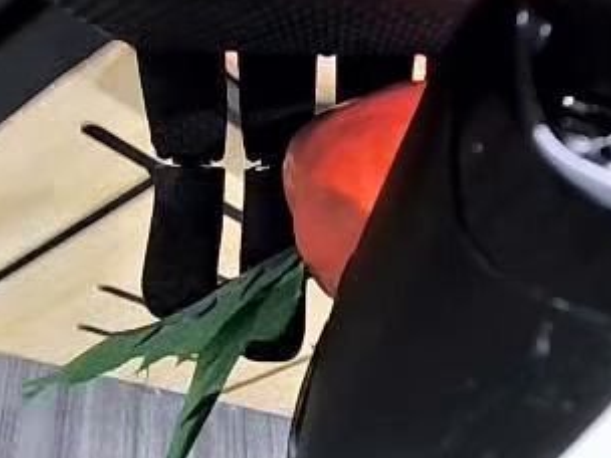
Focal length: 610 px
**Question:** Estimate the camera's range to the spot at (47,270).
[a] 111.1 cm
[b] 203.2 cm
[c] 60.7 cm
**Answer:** c

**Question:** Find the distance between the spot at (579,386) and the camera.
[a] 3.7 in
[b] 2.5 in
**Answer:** b

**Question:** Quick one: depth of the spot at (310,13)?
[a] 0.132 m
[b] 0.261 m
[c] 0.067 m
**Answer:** c

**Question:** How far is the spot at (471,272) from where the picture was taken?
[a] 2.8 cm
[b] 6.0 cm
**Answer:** b

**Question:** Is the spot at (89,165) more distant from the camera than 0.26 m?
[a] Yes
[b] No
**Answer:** a

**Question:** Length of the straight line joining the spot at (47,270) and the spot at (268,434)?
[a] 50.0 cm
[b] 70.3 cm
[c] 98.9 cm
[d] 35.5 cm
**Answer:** b

